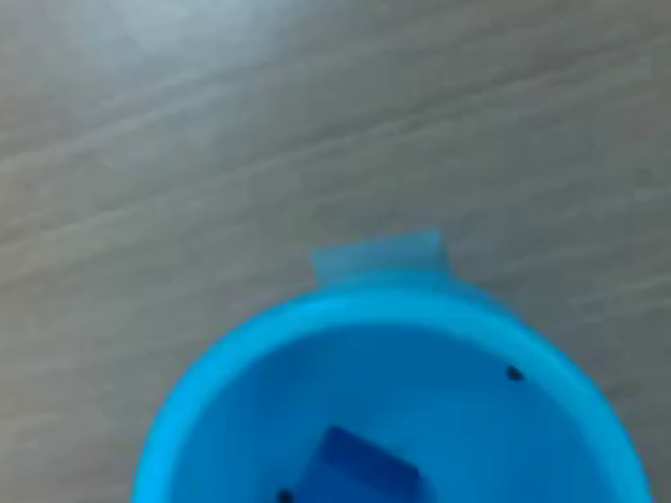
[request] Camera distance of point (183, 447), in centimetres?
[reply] Approximately 21.1cm.
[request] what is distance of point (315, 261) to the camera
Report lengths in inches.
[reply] 11.0in.
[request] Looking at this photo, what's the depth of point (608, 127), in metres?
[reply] It's 0.267m away.
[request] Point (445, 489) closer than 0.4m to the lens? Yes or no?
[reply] Yes.
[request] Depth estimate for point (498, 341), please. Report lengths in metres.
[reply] Close to 0.201m.
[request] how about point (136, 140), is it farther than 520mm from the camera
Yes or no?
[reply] No.
